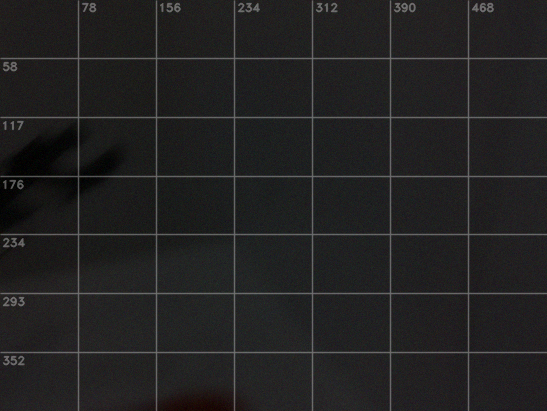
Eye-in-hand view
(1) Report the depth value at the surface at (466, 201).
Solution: Approximately 0.337 metres.
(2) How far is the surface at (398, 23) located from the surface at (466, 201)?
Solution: Around 0.131 metres.
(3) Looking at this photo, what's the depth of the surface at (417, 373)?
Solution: Roughly 0.415 metres from the viewpoint.
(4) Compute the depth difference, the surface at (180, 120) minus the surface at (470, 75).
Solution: My estimate is 0.617 metres.
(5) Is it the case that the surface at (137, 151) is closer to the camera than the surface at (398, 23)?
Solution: no
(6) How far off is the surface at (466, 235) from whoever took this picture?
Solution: 0.343 metres from the camera.
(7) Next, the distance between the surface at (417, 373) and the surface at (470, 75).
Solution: Estimated: 0.235 metres.
